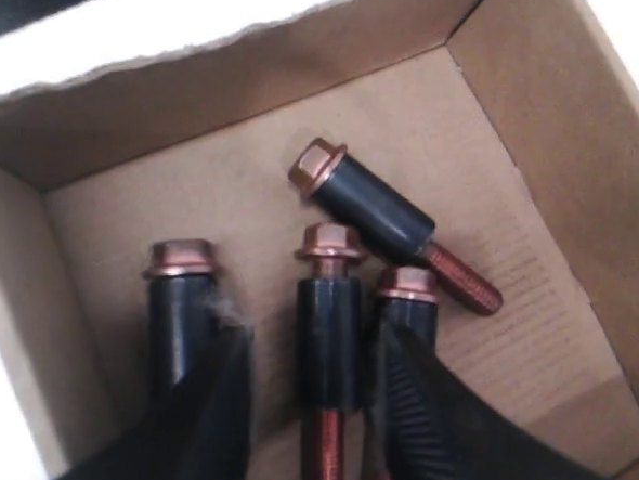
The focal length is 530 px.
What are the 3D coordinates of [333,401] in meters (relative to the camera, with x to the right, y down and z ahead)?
(0.003, 0.039, 0.131)

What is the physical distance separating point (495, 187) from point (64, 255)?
0.126 metres

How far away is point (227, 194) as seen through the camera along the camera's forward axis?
0.491 feet

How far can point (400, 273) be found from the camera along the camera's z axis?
0.456 feet

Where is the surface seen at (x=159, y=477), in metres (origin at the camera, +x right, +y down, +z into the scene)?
(-0.019, 0.028, 0.065)

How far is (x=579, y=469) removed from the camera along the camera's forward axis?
6.8 cm

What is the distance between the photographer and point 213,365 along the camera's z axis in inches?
3.76

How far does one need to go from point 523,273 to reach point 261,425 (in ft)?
0.294

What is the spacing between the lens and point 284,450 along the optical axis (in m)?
0.143

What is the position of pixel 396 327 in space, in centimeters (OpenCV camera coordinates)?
(1.6, 1.8, 11.3)

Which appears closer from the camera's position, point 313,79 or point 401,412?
point 401,412

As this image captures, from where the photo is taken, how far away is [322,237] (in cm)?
13.9

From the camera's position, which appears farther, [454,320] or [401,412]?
[454,320]

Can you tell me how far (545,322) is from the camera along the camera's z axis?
16.6cm

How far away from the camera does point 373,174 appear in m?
0.149

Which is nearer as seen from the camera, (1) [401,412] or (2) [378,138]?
(1) [401,412]

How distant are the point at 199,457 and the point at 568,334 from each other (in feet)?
0.432

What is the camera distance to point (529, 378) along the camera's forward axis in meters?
0.162

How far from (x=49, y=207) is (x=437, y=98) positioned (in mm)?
118

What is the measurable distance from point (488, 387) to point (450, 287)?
3.1cm

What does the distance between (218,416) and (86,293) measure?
0.231 ft
